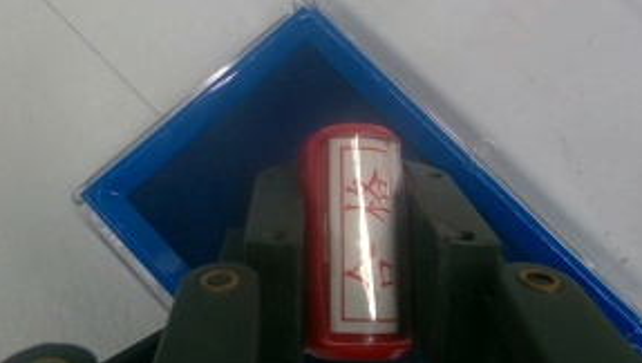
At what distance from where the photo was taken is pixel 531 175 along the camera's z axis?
0.504ft

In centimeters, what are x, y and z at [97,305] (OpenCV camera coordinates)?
(-6.1, 3.4, 13.1)

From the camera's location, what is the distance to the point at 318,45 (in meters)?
0.14

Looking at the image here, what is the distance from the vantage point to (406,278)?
8.5 centimetres

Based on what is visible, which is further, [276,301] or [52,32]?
[52,32]

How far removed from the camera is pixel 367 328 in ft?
0.27

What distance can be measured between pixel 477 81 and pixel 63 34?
0.13m

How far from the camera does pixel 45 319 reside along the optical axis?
0.423ft

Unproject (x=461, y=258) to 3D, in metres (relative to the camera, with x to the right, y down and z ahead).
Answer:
(0.021, 0.011, 0.072)

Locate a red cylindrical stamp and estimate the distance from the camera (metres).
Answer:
(352,245), 0.085 metres

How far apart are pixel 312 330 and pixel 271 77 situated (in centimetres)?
7.6

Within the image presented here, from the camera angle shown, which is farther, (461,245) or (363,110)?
(363,110)

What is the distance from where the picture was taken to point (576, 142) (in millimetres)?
158

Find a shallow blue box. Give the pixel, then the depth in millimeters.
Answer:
[171, 182], 125 millimeters

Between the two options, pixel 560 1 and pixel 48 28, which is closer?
pixel 48 28

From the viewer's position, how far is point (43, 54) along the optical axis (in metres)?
0.14

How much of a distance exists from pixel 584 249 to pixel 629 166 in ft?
0.11

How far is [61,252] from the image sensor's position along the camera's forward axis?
0.13 meters

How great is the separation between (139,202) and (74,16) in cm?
6.9
